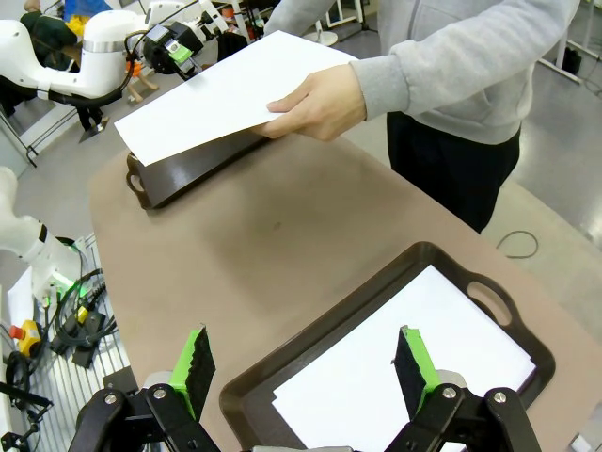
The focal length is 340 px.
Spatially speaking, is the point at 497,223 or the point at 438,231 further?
the point at 497,223

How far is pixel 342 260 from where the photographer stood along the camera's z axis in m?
0.540

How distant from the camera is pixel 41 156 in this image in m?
3.264

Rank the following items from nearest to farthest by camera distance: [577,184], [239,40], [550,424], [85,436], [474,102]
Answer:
[85,436] < [550,424] < [474,102] < [577,184] < [239,40]

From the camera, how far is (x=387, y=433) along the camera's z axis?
1.207 feet

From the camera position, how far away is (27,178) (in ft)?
10.053

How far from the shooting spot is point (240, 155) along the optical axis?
740mm

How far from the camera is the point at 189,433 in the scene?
7.7cm

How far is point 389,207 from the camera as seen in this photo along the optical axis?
1.902 feet

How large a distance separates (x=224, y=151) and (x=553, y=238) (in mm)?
1551

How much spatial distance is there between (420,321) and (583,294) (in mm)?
1337

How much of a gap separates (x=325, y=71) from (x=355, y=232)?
0.904ft

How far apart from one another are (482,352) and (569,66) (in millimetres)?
3143

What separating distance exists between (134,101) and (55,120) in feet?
4.007

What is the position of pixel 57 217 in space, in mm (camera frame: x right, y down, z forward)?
(-2079, -156, 2349)

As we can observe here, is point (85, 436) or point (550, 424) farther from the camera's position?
point (550, 424)

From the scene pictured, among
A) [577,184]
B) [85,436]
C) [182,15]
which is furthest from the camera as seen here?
[577,184]

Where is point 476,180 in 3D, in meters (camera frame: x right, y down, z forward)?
(0.398, -0.129, 0.704)

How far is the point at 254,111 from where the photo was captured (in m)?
0.406

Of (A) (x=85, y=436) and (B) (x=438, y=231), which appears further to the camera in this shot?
(B) (x=438, y=231)

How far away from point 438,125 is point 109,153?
2.983 metres

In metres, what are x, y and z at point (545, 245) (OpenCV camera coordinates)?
(1.169, 0.043, 1.350)

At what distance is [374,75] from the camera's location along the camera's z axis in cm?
36.9
